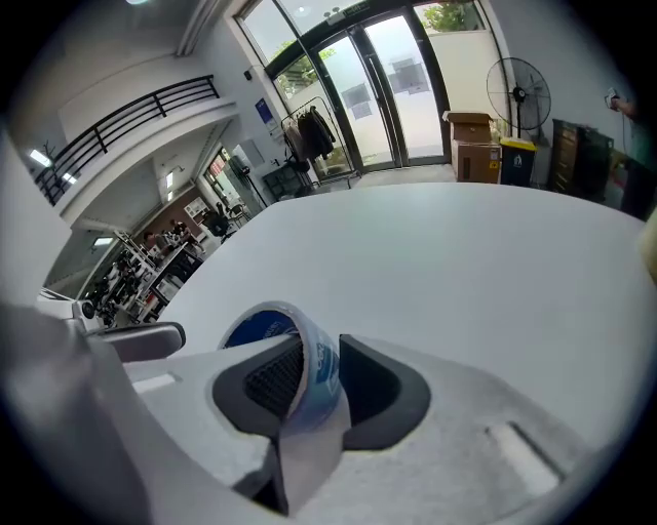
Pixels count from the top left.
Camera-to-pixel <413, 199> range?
Approximately 0.20 m.
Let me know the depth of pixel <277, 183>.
Approximately 3.29 m.
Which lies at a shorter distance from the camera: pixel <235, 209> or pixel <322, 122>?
Pixel <322, 122>.
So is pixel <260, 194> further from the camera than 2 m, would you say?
Yep.
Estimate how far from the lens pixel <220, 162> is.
Approximately 4.05 m.
